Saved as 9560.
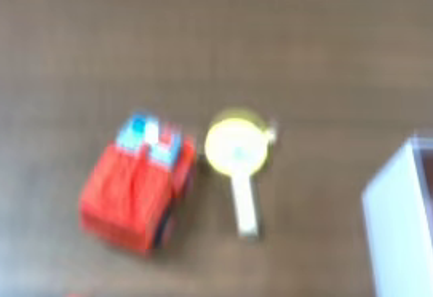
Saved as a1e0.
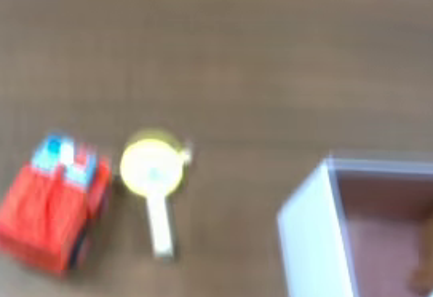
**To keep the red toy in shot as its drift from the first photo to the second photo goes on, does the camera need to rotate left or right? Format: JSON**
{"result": "left"}

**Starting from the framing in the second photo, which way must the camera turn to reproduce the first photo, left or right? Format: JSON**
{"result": "left"}

